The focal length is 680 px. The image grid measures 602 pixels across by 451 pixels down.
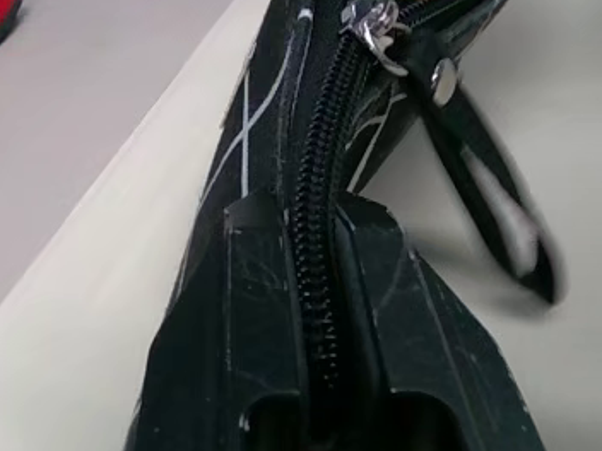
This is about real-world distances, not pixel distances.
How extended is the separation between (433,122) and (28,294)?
0.196 meters

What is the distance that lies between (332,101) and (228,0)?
288 mm

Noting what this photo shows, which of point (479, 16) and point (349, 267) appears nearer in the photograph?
point (349, 267)

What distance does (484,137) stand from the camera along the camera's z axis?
13.2 cm

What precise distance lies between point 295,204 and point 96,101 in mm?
297

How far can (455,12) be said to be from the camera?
12.5 centimetres

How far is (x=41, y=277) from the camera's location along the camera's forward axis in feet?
0.864

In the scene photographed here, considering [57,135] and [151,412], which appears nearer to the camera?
[151,412]

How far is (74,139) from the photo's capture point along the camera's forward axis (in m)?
0.335

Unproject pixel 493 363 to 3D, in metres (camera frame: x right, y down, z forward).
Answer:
(0.019, 0.013, 0.069)

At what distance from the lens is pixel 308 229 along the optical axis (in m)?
0.082

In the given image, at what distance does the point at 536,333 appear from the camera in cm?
15.3

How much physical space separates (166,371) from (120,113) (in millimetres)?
286

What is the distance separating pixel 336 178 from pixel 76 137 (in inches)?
10.90

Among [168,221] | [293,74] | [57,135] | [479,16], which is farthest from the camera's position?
[57,135]

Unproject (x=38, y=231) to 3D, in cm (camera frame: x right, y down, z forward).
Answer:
(-11.5, 0.3, 29.0)

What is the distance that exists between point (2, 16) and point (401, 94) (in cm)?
49.5

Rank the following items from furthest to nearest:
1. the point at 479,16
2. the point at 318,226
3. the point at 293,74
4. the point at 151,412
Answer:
the point at 479,16, the point at 293,74, the point at 318,226, the point at 151,412

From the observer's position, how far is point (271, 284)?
0.071 m

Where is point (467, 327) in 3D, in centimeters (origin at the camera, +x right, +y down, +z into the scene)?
(1.7, 1.0, 7.2)

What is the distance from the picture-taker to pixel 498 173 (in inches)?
5.31

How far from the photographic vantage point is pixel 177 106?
30.6 cm

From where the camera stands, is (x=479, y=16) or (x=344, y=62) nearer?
(x=344, y=62)
